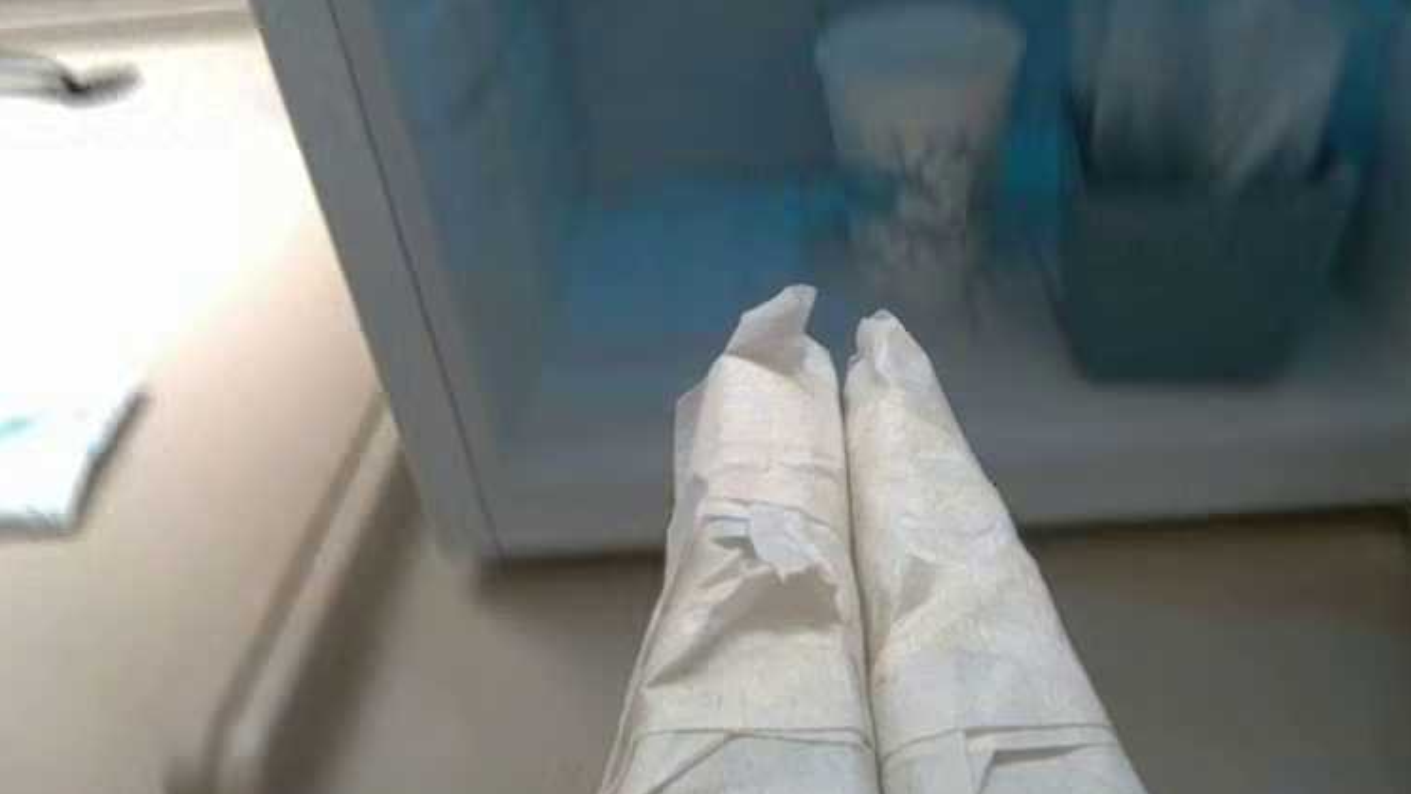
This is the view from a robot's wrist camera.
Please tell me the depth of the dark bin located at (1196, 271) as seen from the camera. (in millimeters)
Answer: 393 mm
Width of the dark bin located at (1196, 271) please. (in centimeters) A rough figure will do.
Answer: 9 cm
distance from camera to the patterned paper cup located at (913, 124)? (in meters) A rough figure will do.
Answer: 0.44 m
